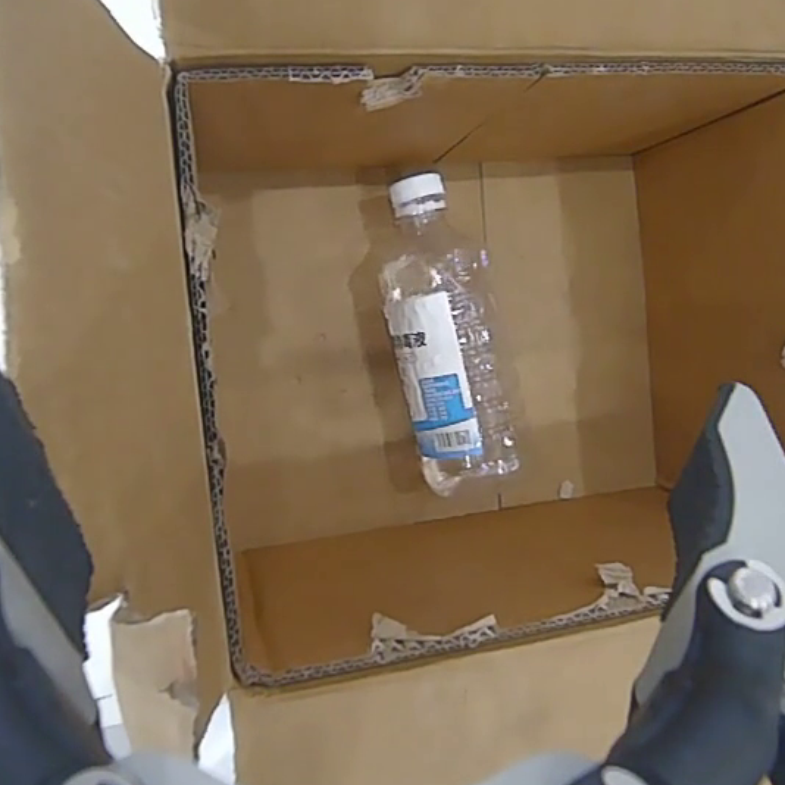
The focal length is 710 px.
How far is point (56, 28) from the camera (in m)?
0.163
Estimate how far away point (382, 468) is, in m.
0.432
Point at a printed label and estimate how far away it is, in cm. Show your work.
Position in the image: (424, 334)
Edges: (414, 296), (453, 456)
Span in the image = sqrt((453 - 414)**2 + (456 - 296)**2) = 165 px
Actual span ~ 9.1 cm
Depth = focal length * actual span / span in the image = 710 * 9.1 / 165 = 39.2 cm
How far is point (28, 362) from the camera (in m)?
0.141
